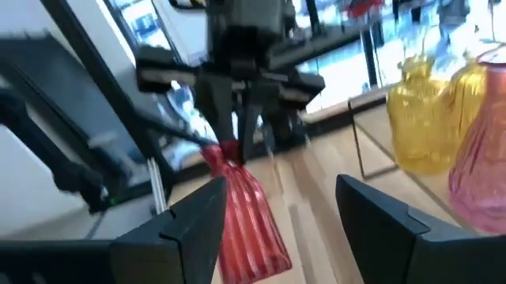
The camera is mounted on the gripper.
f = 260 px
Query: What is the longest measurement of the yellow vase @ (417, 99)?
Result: 13.1 cm
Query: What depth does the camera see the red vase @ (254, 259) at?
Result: 17.6 cm
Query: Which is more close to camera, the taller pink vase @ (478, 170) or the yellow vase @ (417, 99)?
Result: the taller pink vase
